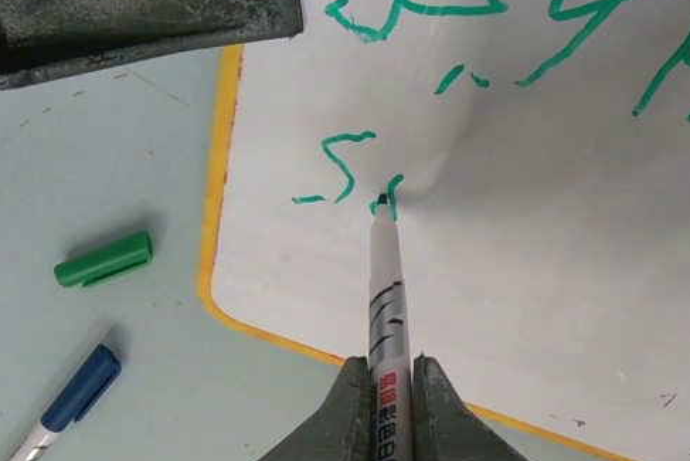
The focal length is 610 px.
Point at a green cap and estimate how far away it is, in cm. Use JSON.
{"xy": [125, 254], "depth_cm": 26.3}
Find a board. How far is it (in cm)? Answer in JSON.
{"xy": [675, 139], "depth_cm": 15.5}
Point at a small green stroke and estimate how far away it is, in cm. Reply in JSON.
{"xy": [595, 9], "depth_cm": 13.6}
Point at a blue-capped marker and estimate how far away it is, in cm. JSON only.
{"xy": [95, 375], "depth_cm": 26.4}
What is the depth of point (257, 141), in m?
0.180
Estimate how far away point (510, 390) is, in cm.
24.9
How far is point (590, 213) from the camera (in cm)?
17.7
